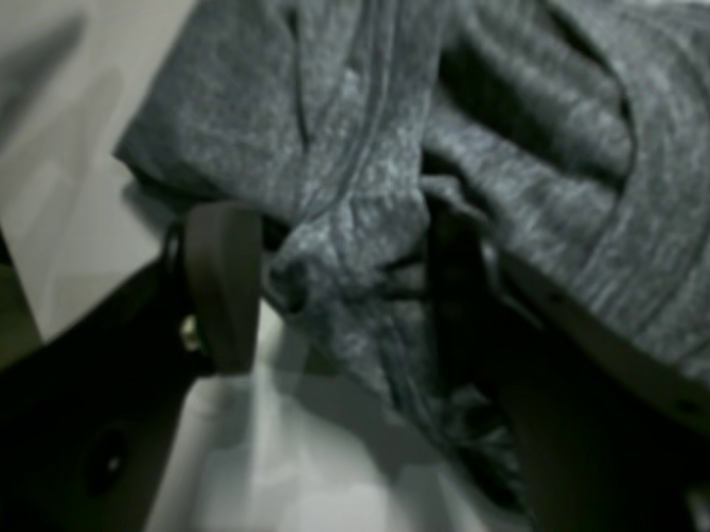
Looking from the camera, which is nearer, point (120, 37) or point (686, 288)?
point (686, 288)

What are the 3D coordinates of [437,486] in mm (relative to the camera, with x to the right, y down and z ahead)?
(28, 76, 139)

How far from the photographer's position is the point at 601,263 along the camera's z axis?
0.398ft

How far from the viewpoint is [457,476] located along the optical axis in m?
0.138

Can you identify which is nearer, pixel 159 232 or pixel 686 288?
pixel 686 288

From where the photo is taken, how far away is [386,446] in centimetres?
14.4

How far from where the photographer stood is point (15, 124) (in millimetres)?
210

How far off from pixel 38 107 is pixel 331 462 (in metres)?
0.232

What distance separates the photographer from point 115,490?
0.220 feet

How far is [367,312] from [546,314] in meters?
0.061

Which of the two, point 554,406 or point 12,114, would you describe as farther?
point 12,114

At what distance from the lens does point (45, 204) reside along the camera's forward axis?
0.638 ft

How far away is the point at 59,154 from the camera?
200 millimetres

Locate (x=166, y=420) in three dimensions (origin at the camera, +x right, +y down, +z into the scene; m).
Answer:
(-0.037, 0.030, 0.078)

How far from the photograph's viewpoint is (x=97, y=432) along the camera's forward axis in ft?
0.204

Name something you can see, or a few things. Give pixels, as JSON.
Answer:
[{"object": "t-shirt", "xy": [535, 148]}]

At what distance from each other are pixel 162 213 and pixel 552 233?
15.7cm

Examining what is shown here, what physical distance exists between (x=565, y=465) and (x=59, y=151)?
0.803 ft
